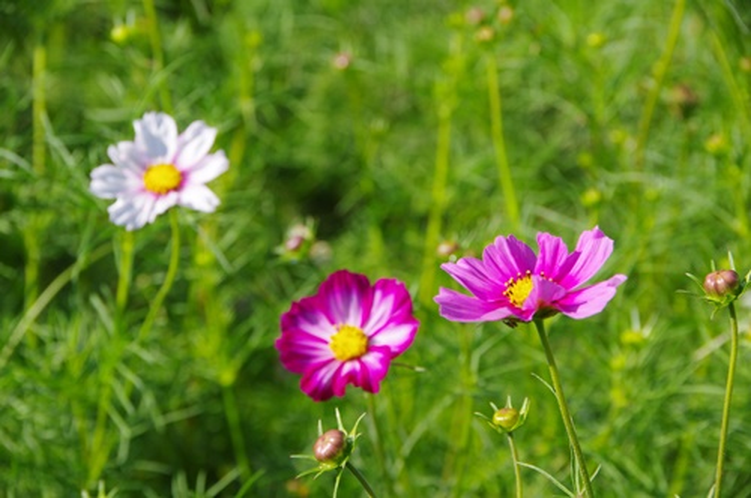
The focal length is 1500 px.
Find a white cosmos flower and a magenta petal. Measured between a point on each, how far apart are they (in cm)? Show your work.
White cosmos flower: at (159, 171), depth ≈ 72.7 cm
Magenta petal: at (470, 308), depth ≈ 57.7 cm
Difference across the image ≈ 15.3 cm
Depth difference = 72.7 - 57.7 = 15.0 cm
Straight-line distance = √(difference across the image² + depth difference²) = √(15.3² + 15.0²) = 21.4 cm
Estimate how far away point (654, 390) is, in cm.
79.8
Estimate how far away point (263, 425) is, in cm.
99.9
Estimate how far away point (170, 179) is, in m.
0.72
